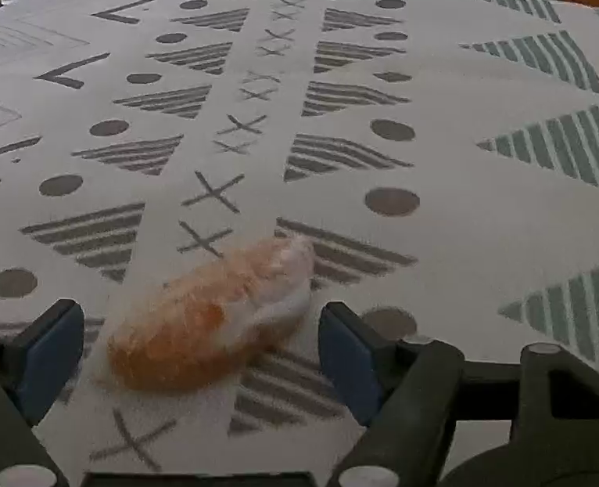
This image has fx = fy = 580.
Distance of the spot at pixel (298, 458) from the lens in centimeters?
The distance from the camera to the spot at pixel (298, 458) comes out to 14.8 centimeters.
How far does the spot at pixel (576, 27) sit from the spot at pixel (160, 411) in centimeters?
Measured in 3D, the distance from the spot at pixel (160, 411) to the spot at pixel (576, 27) is 31.4 centimeters.
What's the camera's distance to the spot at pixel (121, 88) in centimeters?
The camera is separated from the spot at pixel (121, 88) by 28.4 centimeters.
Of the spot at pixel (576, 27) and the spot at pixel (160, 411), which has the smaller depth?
Between the spot at pixel (576, 27) and the spot at pixel (160, 411), the one that comes first in depth is the spot at pixel (160, 411).
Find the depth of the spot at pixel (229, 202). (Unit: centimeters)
The distance from the camera to the spot at pixel (229, 202) comes out to 21.3 centimeters.
